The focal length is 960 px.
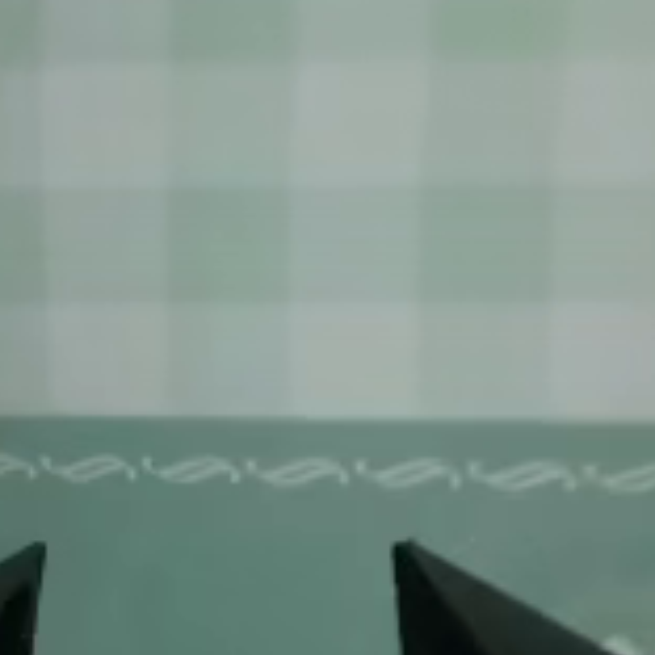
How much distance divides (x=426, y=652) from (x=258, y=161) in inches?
7.01

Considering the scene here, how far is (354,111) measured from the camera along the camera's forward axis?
0.306m

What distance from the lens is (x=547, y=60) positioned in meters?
0.303

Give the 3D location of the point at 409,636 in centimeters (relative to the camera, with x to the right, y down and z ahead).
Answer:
(1.6, 6.0, 18.6)

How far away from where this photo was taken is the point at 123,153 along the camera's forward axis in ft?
1.019

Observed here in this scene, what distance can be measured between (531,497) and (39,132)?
19.7 centimetres

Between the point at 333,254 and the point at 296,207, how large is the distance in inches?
0.75

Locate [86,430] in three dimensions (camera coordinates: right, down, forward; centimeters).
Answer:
(-8.2, 3.5, 32.0)

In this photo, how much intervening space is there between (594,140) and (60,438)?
19.4 cm

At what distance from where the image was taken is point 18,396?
320 millimetres

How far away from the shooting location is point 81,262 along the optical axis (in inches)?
12.36

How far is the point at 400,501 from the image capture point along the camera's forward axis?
0.315 meters

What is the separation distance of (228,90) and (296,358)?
3.46 inches

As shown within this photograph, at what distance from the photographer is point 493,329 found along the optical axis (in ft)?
1.010

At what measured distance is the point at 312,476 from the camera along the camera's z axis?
31.6 centimetres

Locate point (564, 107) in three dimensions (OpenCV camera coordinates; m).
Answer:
(0.070, -0.065, 0.303)

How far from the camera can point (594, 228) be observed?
0.997 feet

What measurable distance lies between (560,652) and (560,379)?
0.171 metres
